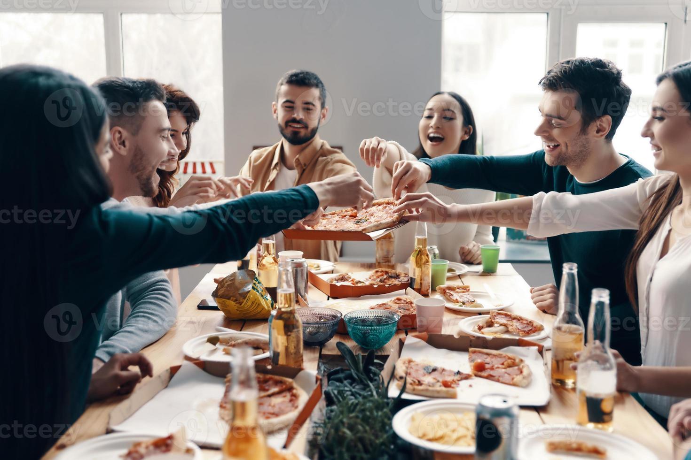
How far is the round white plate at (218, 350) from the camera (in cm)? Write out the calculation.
Edges: (182, 350), (268, 350)
Real span ~ 24.8 cm
Span in the image = 268 - 182 = 86 px
Focal length ~ 570 px
Depth = focal length * real span / span in the image = 570 * 24.8 / 86 = 164.4 cm
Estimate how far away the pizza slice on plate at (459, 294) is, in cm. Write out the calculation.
Edges: (436, 288), (482, 306)
Real span ~ 19.4 cm
Span in the image = sqrt((482 - 436)**2 + (306 - 288)**2) = 49 px
Depth = focal length * real span / span in the image = 570 * 19.4 / 49 = 225.7 cm
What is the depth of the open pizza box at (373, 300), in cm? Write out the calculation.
Edges: (326, 307), (407, 295)
Real span ~ 30.1 cm
Span in the image = sqrt((407 - 326)**2 + (307 - 295)**2) = 82 px
Depth = focal length * real span / span in the image = 570 * 30.1 / 82 = 209.2 cm
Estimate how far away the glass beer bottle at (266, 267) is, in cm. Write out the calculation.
Edges: (274, 241), (273, 300)
Real span ~ 23.3 cm
Span in the image = sqrt((274 - 273)**2 + (300 - 241)**2) = 59 px
Depth = focal length * real span / span in the image = 570 * 23.3 / 59 = 225.1 cm
